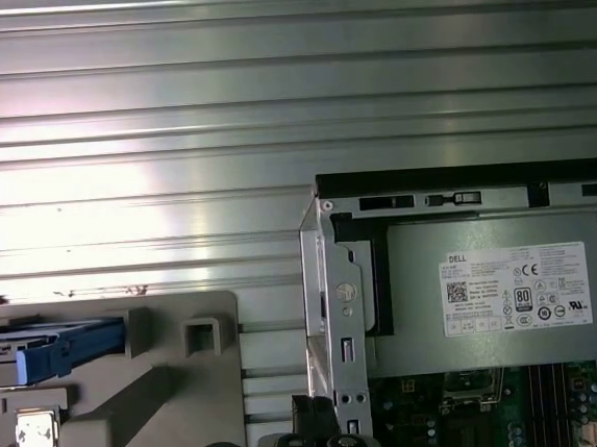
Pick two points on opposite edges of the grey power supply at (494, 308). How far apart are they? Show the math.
Actual size ≈ 7.7 cm
Edge pixels: (487, 214), (499, 364)
Size in pixels = sqrt((499 - 487)^2 + (364 - 214)^2) = 150 px
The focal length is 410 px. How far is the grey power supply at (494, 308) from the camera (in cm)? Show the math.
Distance = focal length * actual size / size in pixels = 410 * 7.7 / 150 = 21.0 cm
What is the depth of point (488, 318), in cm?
20.9
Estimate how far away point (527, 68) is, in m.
0.38
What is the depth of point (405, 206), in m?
0.20
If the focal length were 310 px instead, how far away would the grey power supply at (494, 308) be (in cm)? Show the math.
Distance = focal length * actual size / size in pixels = 310 * 7.7 / 150 = 15.9 cm
